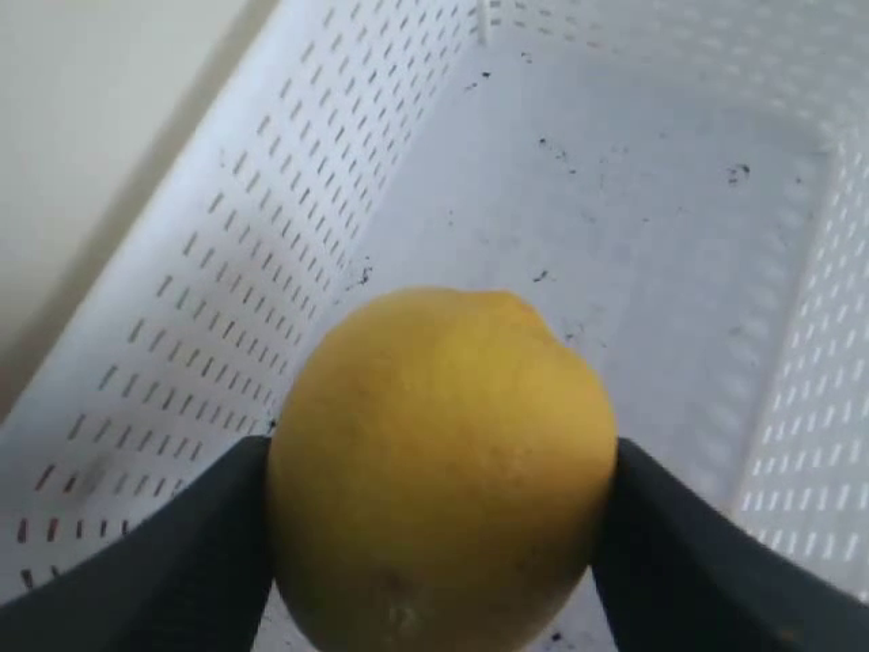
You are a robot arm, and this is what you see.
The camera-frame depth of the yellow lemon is 8.9 cm.
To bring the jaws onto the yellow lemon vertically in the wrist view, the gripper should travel 2.2 cm up.
